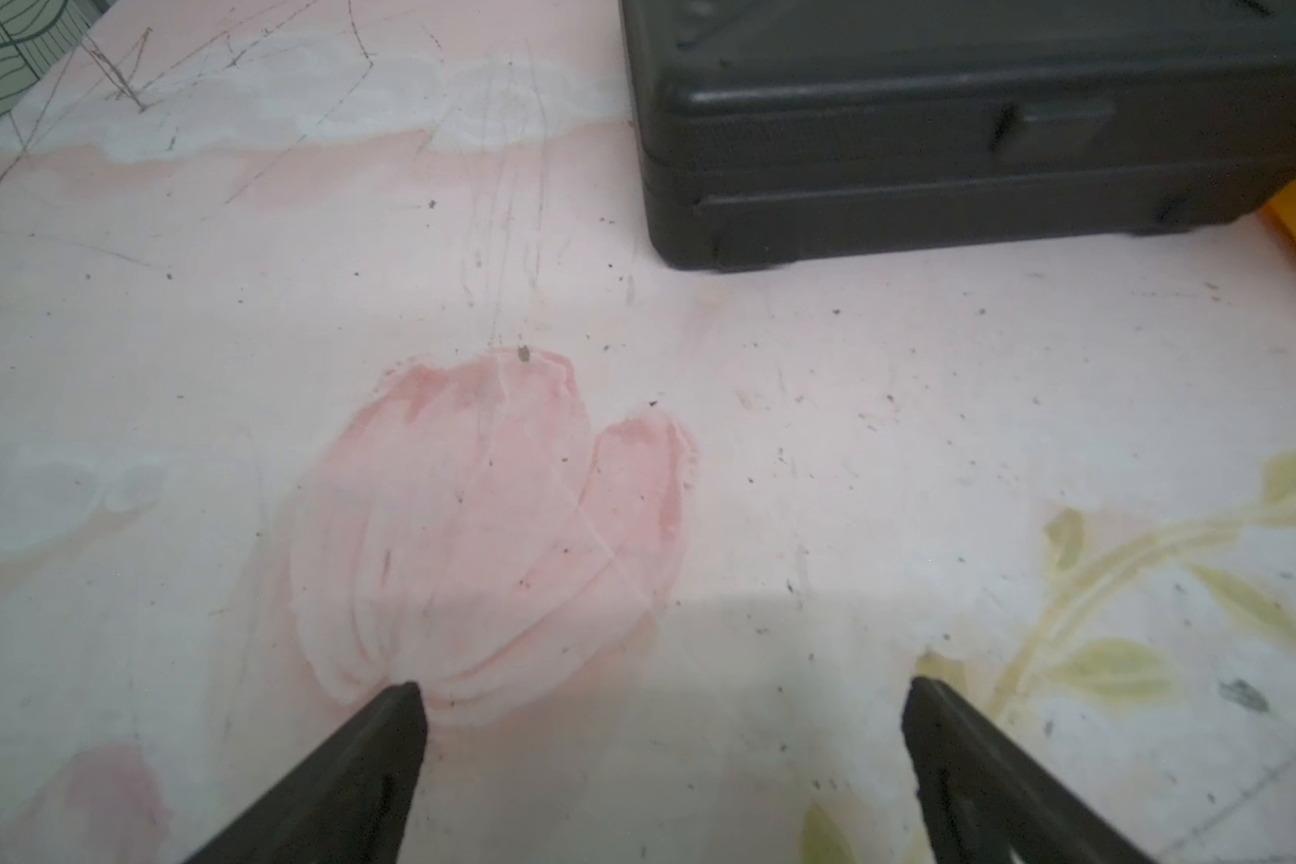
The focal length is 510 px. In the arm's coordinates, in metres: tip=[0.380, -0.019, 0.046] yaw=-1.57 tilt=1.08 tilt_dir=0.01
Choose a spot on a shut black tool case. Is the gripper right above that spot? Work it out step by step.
Shut black tool case: at (970, 113)
Where the gripper would land: (666, 730)
Error right in the image ~ 0.087 m
Error up in the image ~ 0.135 m
Image right, in the arm's axes = (cos(yaw), sin(yaw)) = (cos(-1.57), sin(-1.57)) = (0.001, -1.000)
Image up, in the arm's axes = (-sin(yaw), cos(yaw)) = (1.000, 0.001)
Move = error right * image right + error up * image up = 0.087 * (0.001, -1.000) + 0.135 * (1.000, 0.001) = (0.135, -0.087) m
New position = tip + move = (0.380, -0.019) + (0.135, -0.087) = (0.515, -0.106) m
Distance to move = sqrt(0.135**2 + (-0.087)**2) = 0.161 m
Lined up (within 0.02 m)? 0.161 >= 0.02, so no
